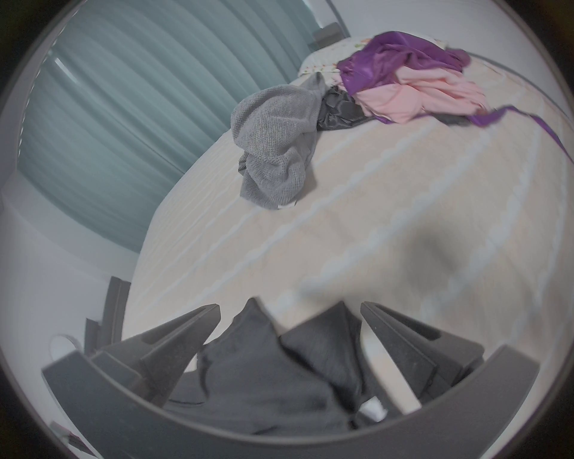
**Find the real distance, not the image one, between point (x=239, y=125) and point (x=245, y=264). Use centimetres. Just the number.**
22.6

**Straight-line distance, point (x=256, y=122) to point (x=232, y=280)? Use centimetres. Just the number.**
23.2

**Give an estimate of the distance between point (x=371, y=187) and point (x=297, y=251). Use centimetres. Just the number.**
11.2

**From where this photo was taken, how far away is point (x=297, y=251)? Use centimetres. Just the number.**
17.5

**depth of point (x=256, y=122)
Use centimetres. Just the number.**
19.9

**Report the depth value at point (x=318, y=165). Use centimetres. Just the number.**
22.5

